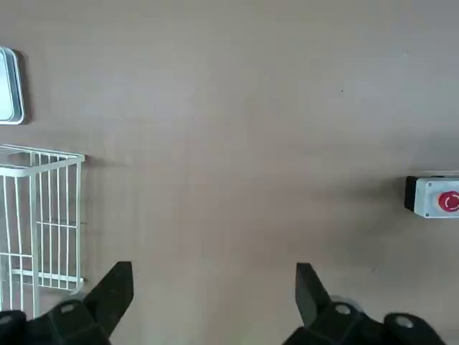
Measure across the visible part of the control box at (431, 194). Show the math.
Physical span ≈ 7.7 cm
Edges: (431, 177), (431, 218)
Span in pixels = 218 - 177 = 41 px
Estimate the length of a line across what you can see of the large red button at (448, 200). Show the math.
Physical span ≈ 3.5 cm
Edges: (448, 192), (448, 211)
Span in pixels = 211 - 192 = 19 px
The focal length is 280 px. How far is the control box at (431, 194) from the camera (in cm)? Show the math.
Distance = focal length * physical span / span in pixels = 280 * 7.7 / 41 = 52.6 cm
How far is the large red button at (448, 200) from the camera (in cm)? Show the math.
Distance = focal length * physical span / span in pixels = 280 * 3.5 / 19 = 51.6 cm
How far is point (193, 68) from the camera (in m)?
0.55
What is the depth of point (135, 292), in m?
0.66
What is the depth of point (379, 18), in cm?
51.4
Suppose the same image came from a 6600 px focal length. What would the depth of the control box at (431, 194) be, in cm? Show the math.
Distance = focal length * physical span / span in pixels = 6600 * 7.7 / 41 = 1239.5 cm
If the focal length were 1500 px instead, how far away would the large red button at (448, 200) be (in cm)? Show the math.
Distance = focal length * physical span / span in pixels = 1500 * 3.5 / 19 = 276.3 cm
